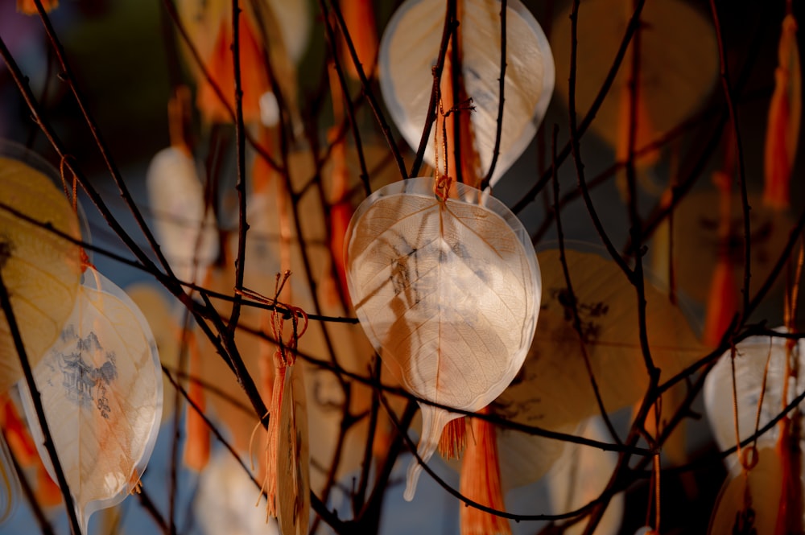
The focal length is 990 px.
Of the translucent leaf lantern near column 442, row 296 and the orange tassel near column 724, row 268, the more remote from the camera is the orange tassel.
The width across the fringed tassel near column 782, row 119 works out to 0.7 inches.
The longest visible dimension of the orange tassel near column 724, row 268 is 4.5 inches.
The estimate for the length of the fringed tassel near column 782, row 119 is 4.3 inches.
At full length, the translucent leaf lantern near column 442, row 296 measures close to 5.6 inches.
